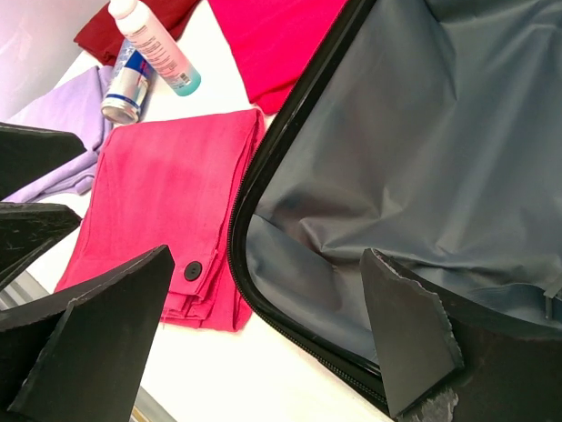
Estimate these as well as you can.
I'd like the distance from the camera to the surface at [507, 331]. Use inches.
The depth is 2.6 in.
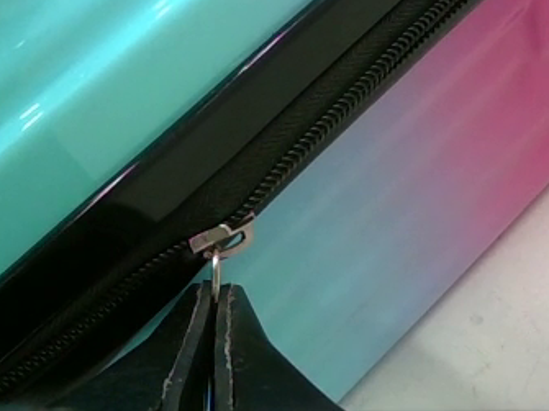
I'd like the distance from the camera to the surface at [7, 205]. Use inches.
The depth is 4.5 in.
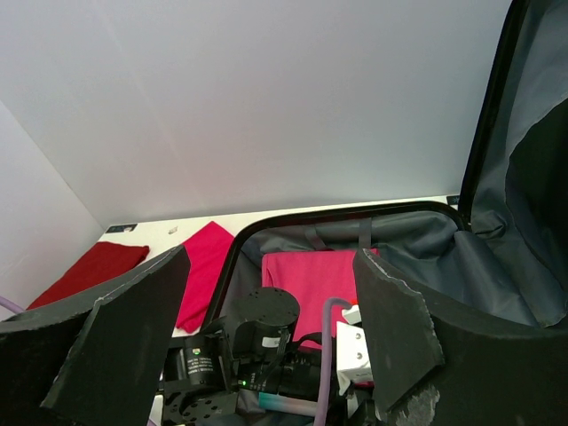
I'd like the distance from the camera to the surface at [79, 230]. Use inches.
The depth is 40.7 in.
